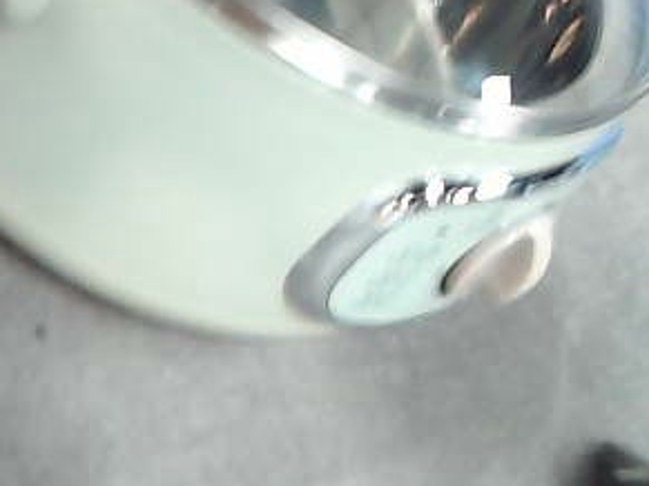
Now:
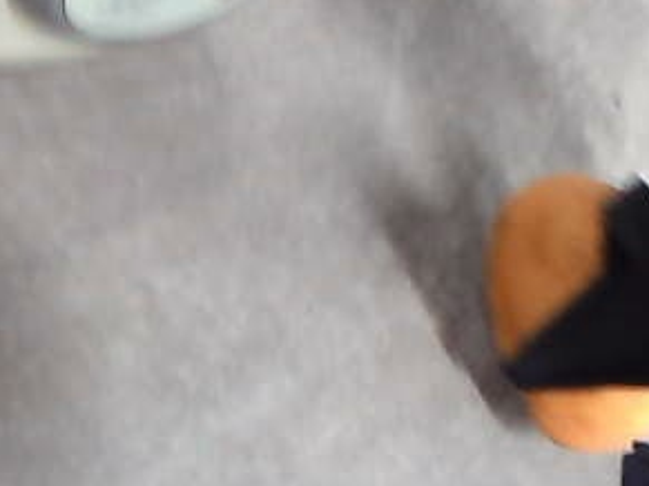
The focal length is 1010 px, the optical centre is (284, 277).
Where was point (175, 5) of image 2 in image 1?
[407, 304]
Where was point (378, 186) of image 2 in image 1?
[546, 469]
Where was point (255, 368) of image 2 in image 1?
out of view
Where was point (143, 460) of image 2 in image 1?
out of view
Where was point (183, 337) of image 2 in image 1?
out of view
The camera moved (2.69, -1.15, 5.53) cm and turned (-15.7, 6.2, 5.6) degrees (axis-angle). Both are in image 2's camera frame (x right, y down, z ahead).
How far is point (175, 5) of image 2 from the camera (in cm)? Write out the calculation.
In image 1: (407, 304)
Lens distortion: small
Corrected for the turn = (407, 304) rotated by (15.7, -6.2, -5.6) degrees = (287, 16)
Shift in x = 287 - 175 = 112 px
Pixels from centre = 287 - 284 = 3 px
Depth = (focal length * move right - pixels from centre * move ahead) / shift = (1010 * 2.69 - 3 * 5.53) / 112 = (2716.9 - 16.59) / 112 = 2700.31 / 112 = 24.1 cm
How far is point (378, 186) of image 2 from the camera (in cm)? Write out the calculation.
In image 1: (546, 469)
Lens distortion: small
Corrected for the turn = (546, 469) rotated by (15.7, -6.2, -5.6) degrees = (433, 168)
Shift in x = 433 - 378 = 55 px
Pixels from centre = 433 - 284 = 149 px
Depth = (focal length * move right - pixels from centre * move ahead) / shift = (1010 * 2.69 - 149 * 5.53) / 55 = (2716.9 - 823.97) / 55 = 1892.93 / 55 = 34.4 cm
